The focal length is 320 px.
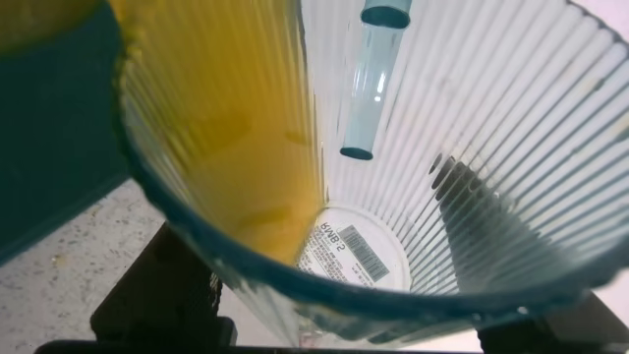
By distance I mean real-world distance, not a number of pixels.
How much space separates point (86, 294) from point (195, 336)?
19.9 centimetres

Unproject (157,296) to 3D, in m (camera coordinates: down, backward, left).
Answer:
(0.025, -0.069, 0.034)

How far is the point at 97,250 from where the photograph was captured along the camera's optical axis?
20.7cm

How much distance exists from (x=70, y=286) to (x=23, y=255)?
0.135ft

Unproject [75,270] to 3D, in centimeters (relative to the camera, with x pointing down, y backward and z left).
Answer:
(5.6, -19.5, 14.7)

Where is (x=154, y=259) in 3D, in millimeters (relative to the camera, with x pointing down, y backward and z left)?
(19, -77, 38)

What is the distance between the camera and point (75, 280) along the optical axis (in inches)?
7.78

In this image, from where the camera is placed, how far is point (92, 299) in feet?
0.706

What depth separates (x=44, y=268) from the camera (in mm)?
177

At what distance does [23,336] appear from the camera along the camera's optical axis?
0.178 m

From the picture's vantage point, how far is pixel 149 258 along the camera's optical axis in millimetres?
77

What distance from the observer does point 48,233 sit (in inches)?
6.86

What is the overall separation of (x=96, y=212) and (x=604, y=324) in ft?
0.778

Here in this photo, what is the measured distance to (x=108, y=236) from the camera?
213 mm

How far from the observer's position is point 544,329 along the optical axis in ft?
0.223

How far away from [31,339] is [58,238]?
62 mm
